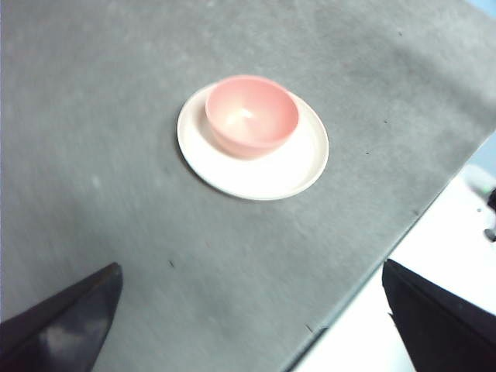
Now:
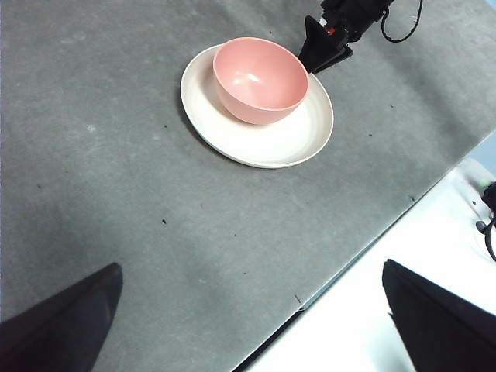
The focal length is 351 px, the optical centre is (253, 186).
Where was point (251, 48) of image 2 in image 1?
[240, 85]
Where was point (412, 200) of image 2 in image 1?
[416, 214]
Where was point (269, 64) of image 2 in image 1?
[259, 98]
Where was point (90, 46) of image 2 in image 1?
[89, 102]
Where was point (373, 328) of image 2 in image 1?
[390, 350]
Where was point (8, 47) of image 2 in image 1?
[13, 113]
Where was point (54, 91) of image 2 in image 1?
[59, 149]
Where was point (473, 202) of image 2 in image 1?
[479, 210]
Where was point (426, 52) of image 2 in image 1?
[415, 63]
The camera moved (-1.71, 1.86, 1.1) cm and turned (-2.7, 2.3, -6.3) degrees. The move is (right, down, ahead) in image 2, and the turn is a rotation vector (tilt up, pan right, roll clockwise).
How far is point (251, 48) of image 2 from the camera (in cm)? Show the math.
Match in image 1: (240, 85)
Lens distortion: small
With the camera's turn undone = (240, 85) rotated by (2.7, -2.3, 6.3) degrees = (238, 65)
Shift in y = 65 − 48 = 17 px
Pixels from centre = 65 − 186 = -121 px
Depth = (focal length × move down − pixels from centre × move ahead) / shift = (351 × 1.86 − (-121) × 1.1) / 17 = (652.86 − (-133.1)) / 17 = 785.96 / 17 = 46.2 cm
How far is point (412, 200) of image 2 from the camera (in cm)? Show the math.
Match in image 1: (416, 214)
Lens distortion: small
With the camera's turn undone = (416, 214) rotated by (2.7, -2.3, 6.3) degrees = (396, 214)
Shift in x = 396 − 412 = -16 px
Pixels from centre = 396 − 253 = 143 px
Depth = (focal length × move right − pixels from centre × move ahead) / shift = (351 × (-1.71) − 143 × 1.1) / (-16) = (-600.21 − 157.3) / (-16) = -757.51 / (-16) = 47.3 cm
